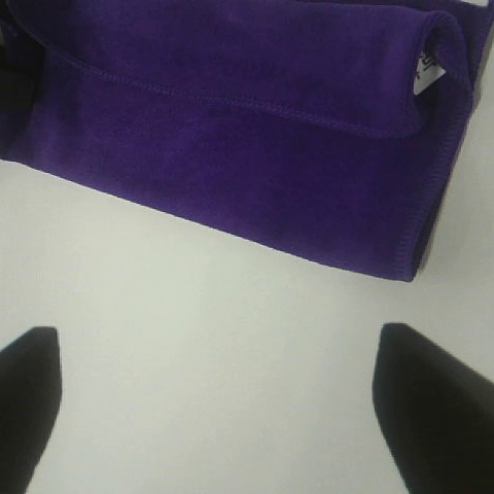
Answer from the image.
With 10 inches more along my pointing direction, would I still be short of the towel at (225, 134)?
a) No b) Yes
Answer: a) No
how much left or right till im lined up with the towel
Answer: 0.4 inches to the right
